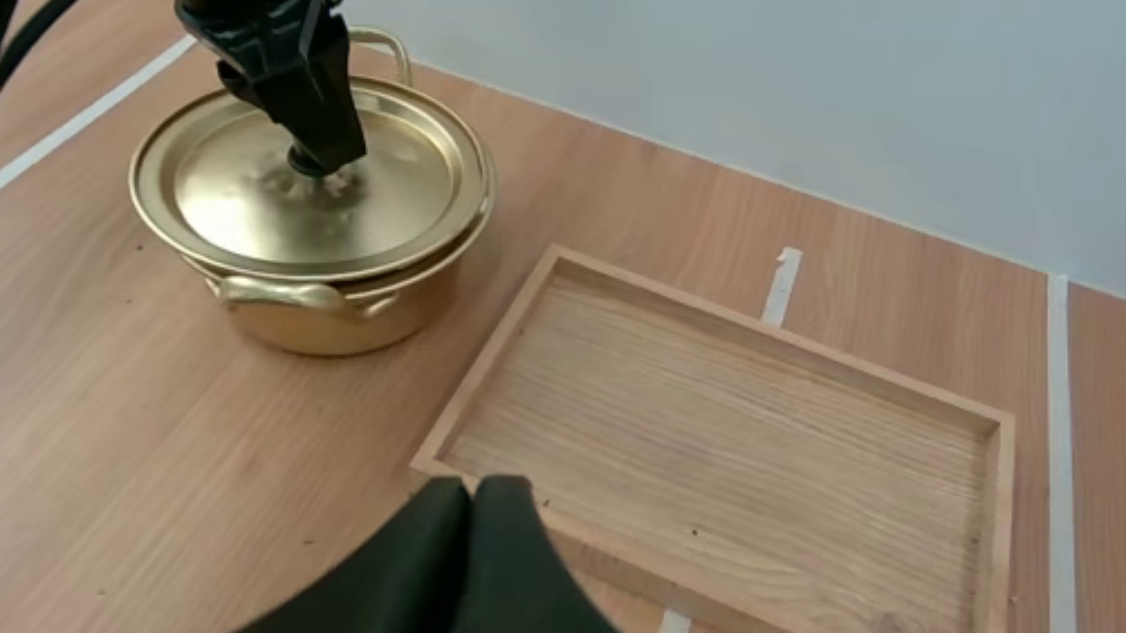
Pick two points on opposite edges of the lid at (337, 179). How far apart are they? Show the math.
Physical size ≈ 16.7 cm
Edge pixels: (134, 200), (487, 165)
Size in pixels = √((487 − 134)² + (200 − 165)²) = 355 px
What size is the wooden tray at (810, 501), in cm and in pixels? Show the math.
Physical size ≈ 25.8 cm
Edge pixels: (479, 358), (1007, 584)
Size in pixels = √((1007 − 479)² + (584 − 358)²) = 574 px
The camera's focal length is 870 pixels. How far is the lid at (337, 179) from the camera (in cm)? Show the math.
Depth = focal length × physical size / size in pixels = 870 × 16.7 / 355 = 40.9 cm
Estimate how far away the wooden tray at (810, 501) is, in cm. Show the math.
Depth = focal length × physical size / size in pixels = 870 × 25.8 / 574 = 39.1 cm
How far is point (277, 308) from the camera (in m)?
0.40
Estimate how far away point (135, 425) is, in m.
0.41
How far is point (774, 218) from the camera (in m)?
0.56
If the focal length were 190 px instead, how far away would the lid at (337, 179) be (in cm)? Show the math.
Depth = focal length × physical size / size in pixels = 190 × 16.7 / 355 = 8.9 cm
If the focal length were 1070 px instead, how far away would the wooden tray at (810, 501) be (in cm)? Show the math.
Depth = focal length × physical size / size in pixels = 1070 × 25.8 / 574 = 48.1 cm
